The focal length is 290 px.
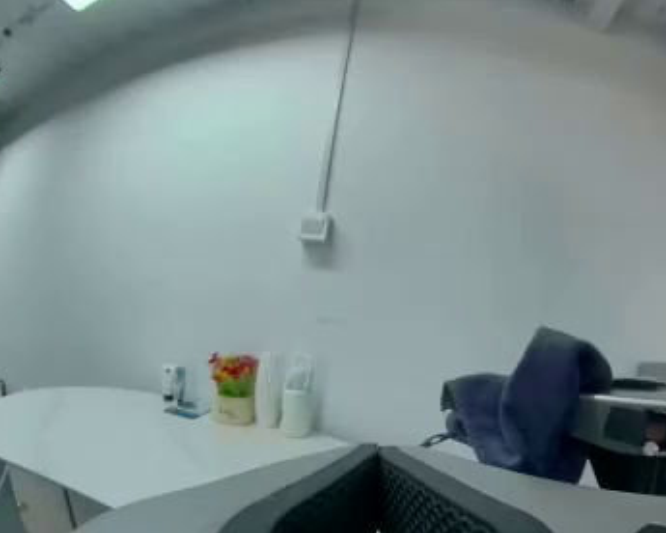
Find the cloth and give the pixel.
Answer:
(537, 400)

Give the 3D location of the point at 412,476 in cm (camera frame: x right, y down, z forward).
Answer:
(2.3, 6.5, 7.4)

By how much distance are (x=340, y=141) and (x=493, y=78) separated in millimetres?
576

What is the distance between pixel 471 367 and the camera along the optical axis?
697 mm

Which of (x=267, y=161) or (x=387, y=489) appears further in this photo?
(x=267, y=161)

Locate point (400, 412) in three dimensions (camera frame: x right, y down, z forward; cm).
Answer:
(18.1, 40.0, 72.2)

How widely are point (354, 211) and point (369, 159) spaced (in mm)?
177

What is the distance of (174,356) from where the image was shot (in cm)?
93.3

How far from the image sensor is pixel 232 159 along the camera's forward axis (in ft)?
3.328

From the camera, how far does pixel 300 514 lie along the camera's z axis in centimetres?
6.1

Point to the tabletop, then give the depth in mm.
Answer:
(114, 439), 529 mm

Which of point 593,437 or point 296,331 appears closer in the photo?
point 593,437

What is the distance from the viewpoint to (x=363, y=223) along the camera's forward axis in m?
0.849

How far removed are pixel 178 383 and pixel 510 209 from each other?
114.4cm

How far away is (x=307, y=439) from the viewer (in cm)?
68.2

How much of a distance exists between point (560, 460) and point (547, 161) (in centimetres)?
92.6

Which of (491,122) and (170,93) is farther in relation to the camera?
(170,93)

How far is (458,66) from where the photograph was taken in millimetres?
877

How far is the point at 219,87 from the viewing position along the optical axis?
3.658 feet
